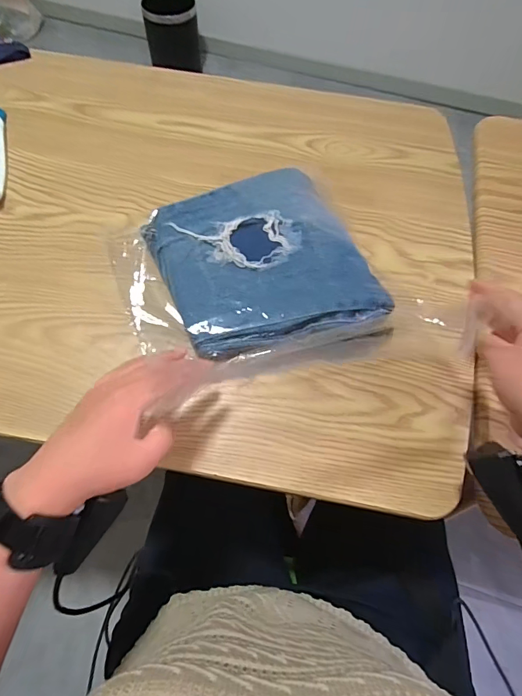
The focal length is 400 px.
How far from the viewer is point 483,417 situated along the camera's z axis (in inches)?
15.60

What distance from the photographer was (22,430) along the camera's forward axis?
385 millimetres

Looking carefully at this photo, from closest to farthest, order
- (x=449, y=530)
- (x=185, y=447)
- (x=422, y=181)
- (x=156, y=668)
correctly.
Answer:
1. (x=156, y=668)
2. (x=185, y=447)
3. (x=422, y=181)
4. (x=449, y=530)

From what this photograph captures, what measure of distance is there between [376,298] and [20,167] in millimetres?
493

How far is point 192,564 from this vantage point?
0.517 metres

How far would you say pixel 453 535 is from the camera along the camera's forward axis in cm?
103.3

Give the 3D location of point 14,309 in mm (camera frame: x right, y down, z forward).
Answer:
(-265, -41, 433)

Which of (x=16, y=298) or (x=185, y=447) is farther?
(x=16, y=298)

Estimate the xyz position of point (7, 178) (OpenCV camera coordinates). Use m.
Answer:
(-0.325, -0.217, 0.516)

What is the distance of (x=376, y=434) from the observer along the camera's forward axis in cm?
38.8

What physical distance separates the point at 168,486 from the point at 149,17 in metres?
1.981

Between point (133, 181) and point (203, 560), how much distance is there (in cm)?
50.9

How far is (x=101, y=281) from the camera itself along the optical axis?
449mm

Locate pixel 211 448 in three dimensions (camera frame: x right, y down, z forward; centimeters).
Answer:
(-4.7, 9.4, 37.6)

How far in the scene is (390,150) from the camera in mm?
570

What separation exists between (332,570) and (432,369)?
319 mm

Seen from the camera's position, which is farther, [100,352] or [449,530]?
[449,530]

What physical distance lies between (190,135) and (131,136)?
0.273 feet

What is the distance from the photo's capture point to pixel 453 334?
43.3 centimetres

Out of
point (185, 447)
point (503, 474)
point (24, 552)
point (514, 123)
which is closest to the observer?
point (24, 552)

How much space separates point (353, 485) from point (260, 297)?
0.638 ft

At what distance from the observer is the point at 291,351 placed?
0.391 meters

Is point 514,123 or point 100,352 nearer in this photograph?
point 100,352
